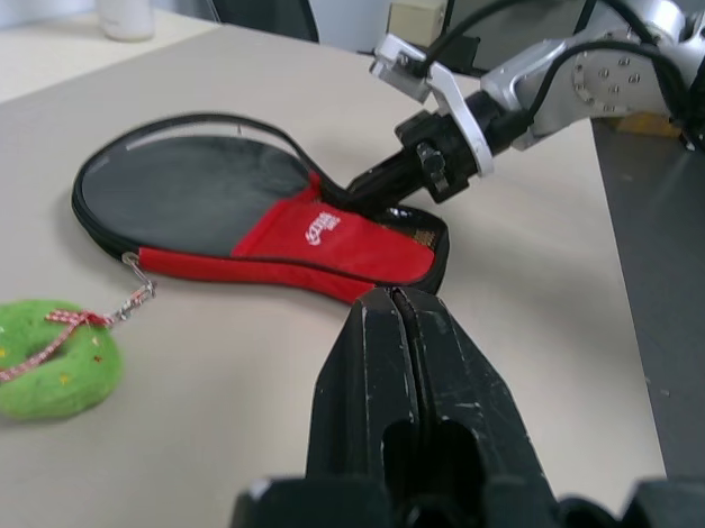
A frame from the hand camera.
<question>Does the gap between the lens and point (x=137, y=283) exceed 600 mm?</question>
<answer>nope</answer>
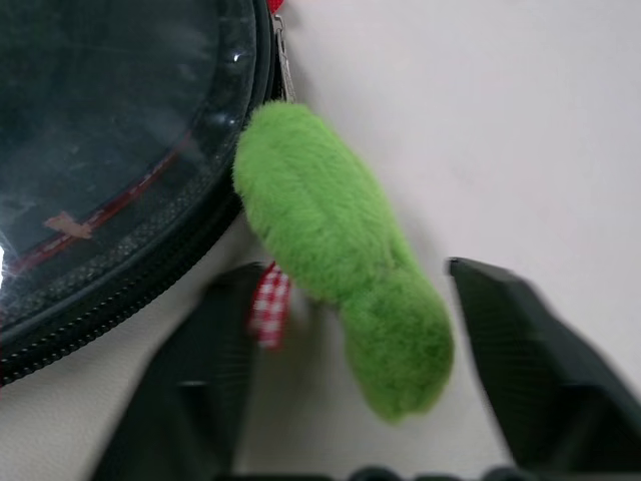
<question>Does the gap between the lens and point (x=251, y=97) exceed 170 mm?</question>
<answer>nope</answer>
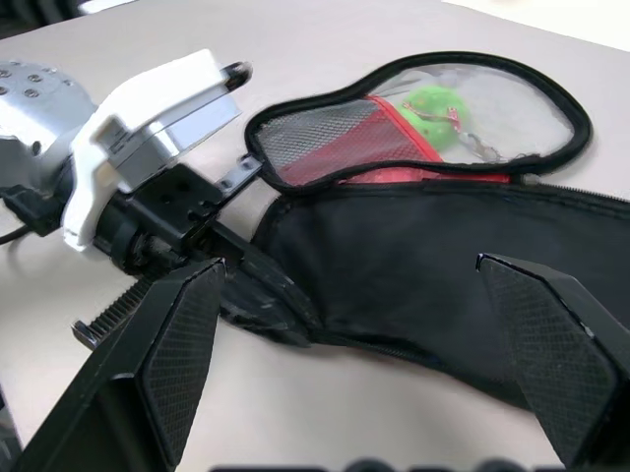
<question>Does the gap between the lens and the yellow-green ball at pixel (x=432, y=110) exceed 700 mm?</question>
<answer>nope</answer>
